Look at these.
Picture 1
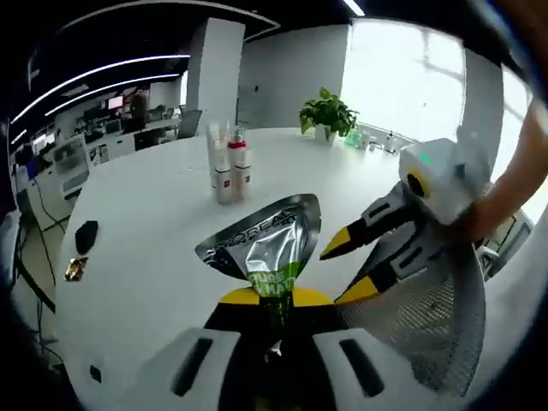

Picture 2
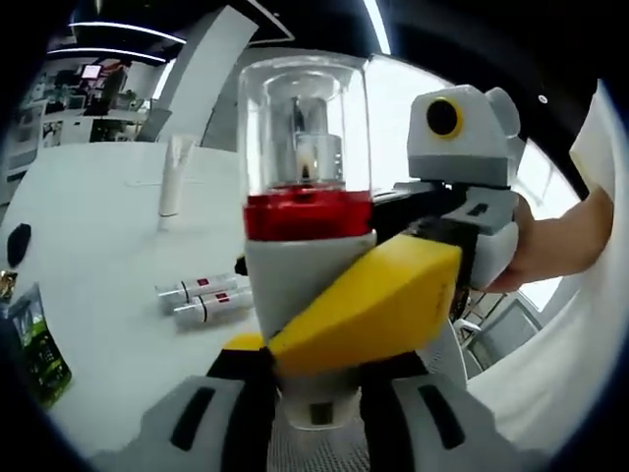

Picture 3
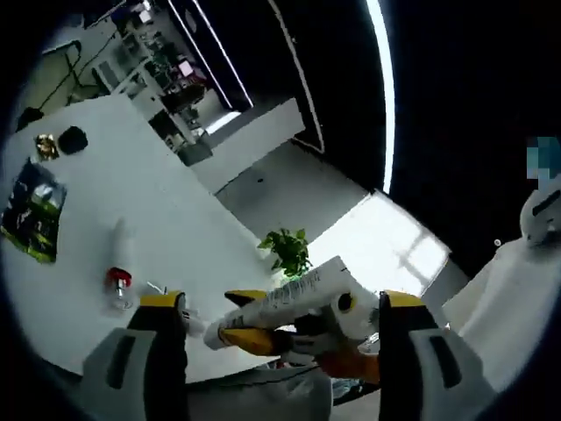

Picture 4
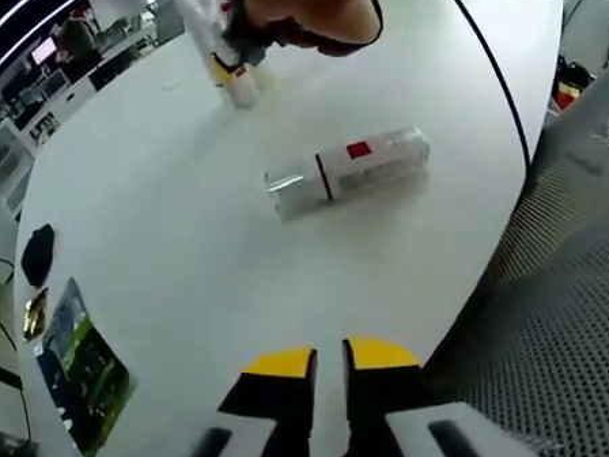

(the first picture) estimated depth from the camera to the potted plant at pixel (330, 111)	0.955 metres.
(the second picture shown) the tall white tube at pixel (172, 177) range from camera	0.290 metres.
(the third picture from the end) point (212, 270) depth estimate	0.318 metres.
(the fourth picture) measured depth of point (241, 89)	0.308 metres.
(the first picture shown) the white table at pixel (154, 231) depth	0.302 metres.
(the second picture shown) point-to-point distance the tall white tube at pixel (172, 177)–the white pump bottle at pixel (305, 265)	0.365 metres.
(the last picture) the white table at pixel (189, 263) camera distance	0.218 metres.
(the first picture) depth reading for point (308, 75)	2.271 metres.
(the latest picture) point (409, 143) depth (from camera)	0.200 metres.
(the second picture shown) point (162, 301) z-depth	0.199 metres.
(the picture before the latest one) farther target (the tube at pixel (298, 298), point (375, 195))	Point (375, 195).
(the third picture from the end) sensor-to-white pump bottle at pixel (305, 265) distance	0.052 metres.
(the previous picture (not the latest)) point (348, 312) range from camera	0.179 metres.
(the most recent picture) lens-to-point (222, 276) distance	0.203 metres.
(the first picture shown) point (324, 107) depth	0.960 metres.
